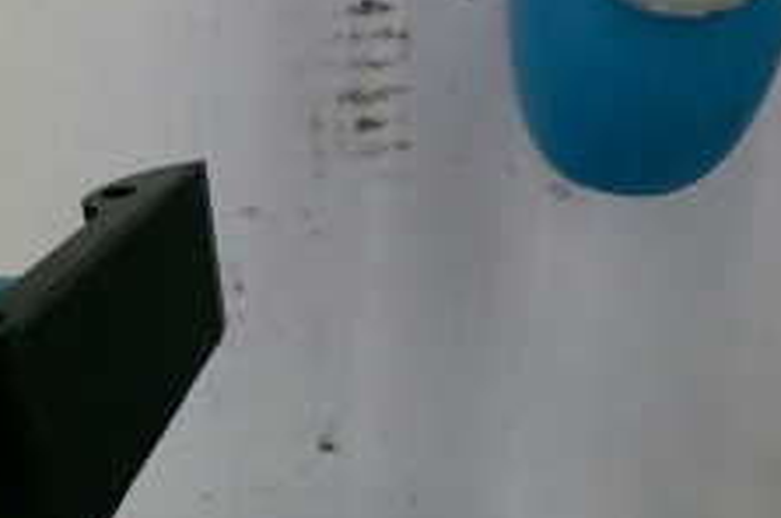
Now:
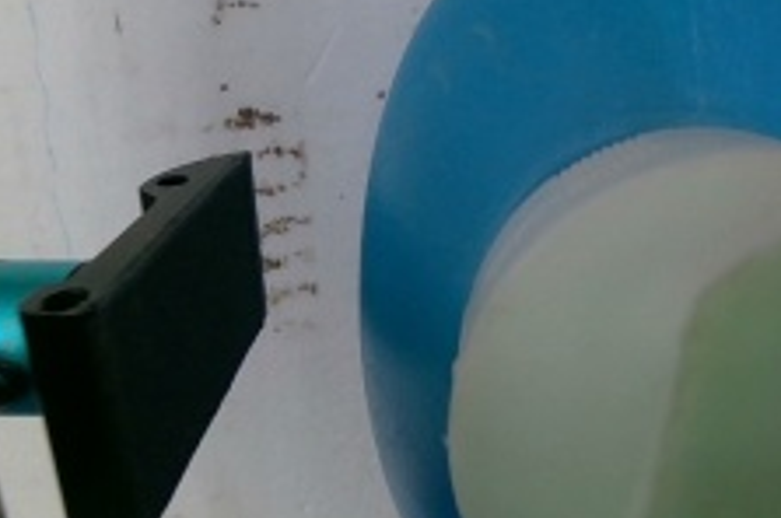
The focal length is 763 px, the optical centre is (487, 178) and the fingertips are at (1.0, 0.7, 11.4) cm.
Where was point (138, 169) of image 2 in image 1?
[279, 42]
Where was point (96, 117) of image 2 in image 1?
[252, 0]
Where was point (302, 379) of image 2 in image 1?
[389, 221]
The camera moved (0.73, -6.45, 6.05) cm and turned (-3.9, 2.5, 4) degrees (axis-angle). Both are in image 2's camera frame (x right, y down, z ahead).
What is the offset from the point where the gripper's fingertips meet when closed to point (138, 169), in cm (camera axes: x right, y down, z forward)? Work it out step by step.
Match in image 1: (279, 42)
Lens distortion: small
Without the rotation = (279, 42) rotated by (3.9, -2.5, -4) degrees = (228, 2)
Parallax in y = 2 - 169 = -167 px
Pixels from centre = 2 - 178 = -176 px
Depth = (focal length * move down - pixels from centre * move ahead) / parallax = (763 * (-6.45) - (-176) * 6.05) / (-167) = (-4921.35 - (-1064.8)) / (-167) = -3856.55 / (-167) = 23.1 cm
Right of the camera = (x - centre x) * depth / focal length = (138 - 487) * 23.1 / 763 = -10.6 cm
Down from the camera = (y - centre y) * depth / focal length = (169 - 178) * 23.1 / 763 = -0.3 cm
From the fingertips = (right, down, depth) - fingertips = (-10.6, -0.3, 23.1) - (1.0, 0.7, 11.4) = (-11.6, -1.0, 11.7) cm
Between the fingers? no
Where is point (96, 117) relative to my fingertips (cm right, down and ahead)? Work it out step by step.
Match in image 1: (252, 0)
Lens distortion: small
Without the rotation = (252, 0) rotated by (3.9, -2.5, -4) degrees = (196, -40)
Parallax in y = -40 - 117 = -157 px
Pixels from centre = -40 - 178 = -218 px
Depth = (focal length * move down - pixels from centre * move ahead) / parallax = (763 * (-6.45) - (-218) * 6.05) / (-157) = (-4921.35 - (-1318.9)) / (-157) = -3602.45 / (-157) = 22.9 cm
Right of the camera = (x - centre x) * depth / focal length = (96 - 487) * 22.9 / 763 = -11.7 cm
Down from the camera = (y - centre y) * depth / focal length = (117 - 178) * 22.9 / 763 = -1.8 cm
From the fingertips = (right, down, depth) - fingertips = (-11.7, -1.8, 22.9) - (1.0, 0.7, 11.4) = (-12.7, -2.5, 11.5) cm
Between the fingers? no
